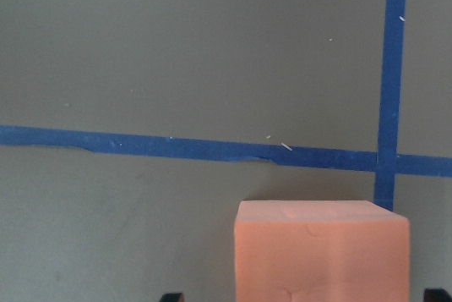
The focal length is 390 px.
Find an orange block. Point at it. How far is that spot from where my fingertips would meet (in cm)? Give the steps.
Where the fingertips would meet: pixel (301, 300), depth ~ 16.0 cm
Orange block: pixel (322, 266), depth ~ 13.3 cm
Ahead = object depth - fingertip depth = 13.3 - 16.0 = -2.7 cm
Right of the fingertips ~ 0.5 cm
Down from the fingertips ~ -2.1 cm
Total distance = sqrt(ahead**2 + right**2 + down**2) = sqrt((-2.7)**2 + 0.5**2 + (-2.1)**2) = 3.5 cm
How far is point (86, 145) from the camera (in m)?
0.190
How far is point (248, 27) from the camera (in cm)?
19.2
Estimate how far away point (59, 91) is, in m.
0.189
